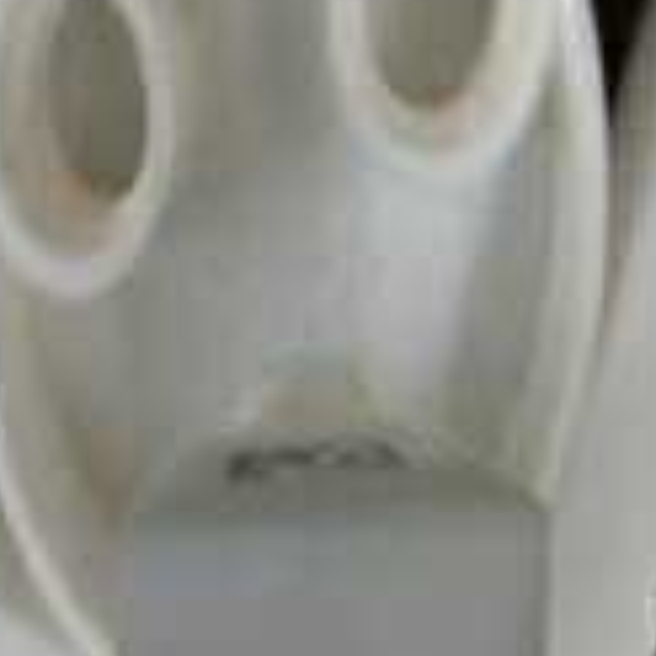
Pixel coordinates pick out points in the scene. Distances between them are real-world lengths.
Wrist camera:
[INFO] Distance (the spot at pixel <82, 461>, the spot at pixel <136, 18>): 5.0 centimeters
[INFO] farther object (the spot at pixel <136, 18> | the spot at pixel <82, 461>): The spot at pixel <82, 461>
[INFO] the spot at pixel <274, 242> distance from lens: 15.2 centimeters
[INFO] dist the spot at pixel <274, 242> to the spot at pixel <242, 114>: 1.4 centimeters
[INFO] the spot at pixel <429, 168> range from camera: 12.9 centimeters
[INFO] the spot at pixel <477, 386> distance to camera: 15.3 centimeters
[INFO] the spot at pixel <541, 445> z-depth: 13.7 centimeters
[INFO] camera-to-spot at pixel <242, 114> distance: 14.9 centimeters
